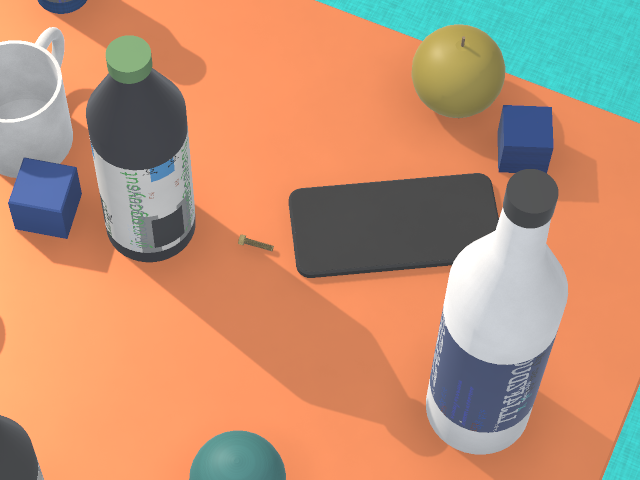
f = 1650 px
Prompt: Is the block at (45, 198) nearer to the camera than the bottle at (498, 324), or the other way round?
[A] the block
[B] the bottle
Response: B

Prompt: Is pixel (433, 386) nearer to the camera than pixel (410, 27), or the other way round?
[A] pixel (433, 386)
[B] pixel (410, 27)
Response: A

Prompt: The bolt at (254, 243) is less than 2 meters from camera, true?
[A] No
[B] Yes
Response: B

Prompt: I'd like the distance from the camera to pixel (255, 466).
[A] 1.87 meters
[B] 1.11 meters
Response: B

